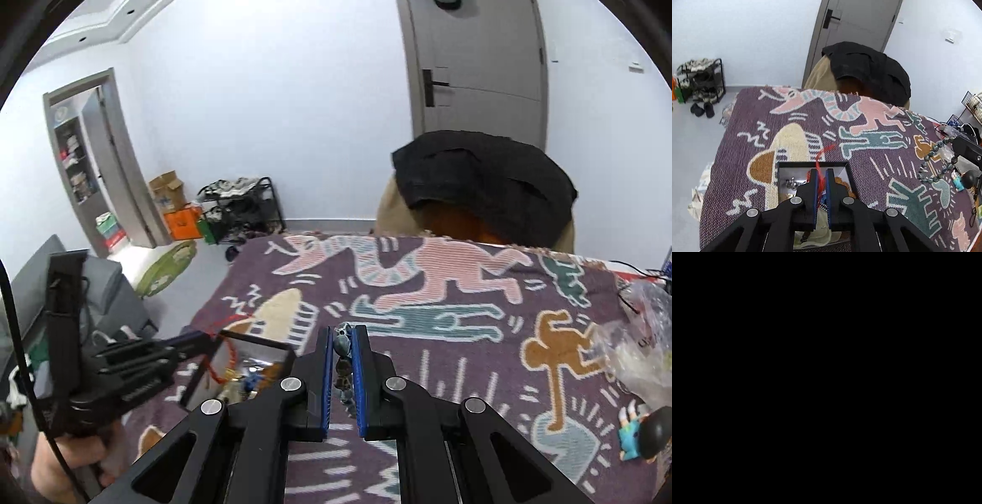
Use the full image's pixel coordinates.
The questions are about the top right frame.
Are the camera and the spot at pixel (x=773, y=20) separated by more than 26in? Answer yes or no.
yes
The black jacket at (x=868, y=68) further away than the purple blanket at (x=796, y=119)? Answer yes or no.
yes
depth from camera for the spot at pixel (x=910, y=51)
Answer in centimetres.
Roughly 110.3cm from the viewpoint.
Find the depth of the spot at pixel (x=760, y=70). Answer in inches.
The spot at pixel (x=760, y=70) sits about 56.5in away.
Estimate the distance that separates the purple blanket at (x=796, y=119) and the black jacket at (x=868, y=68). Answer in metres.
My estimate is 0.442m.
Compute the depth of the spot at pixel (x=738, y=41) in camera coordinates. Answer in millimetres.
It's about 1105mm away.
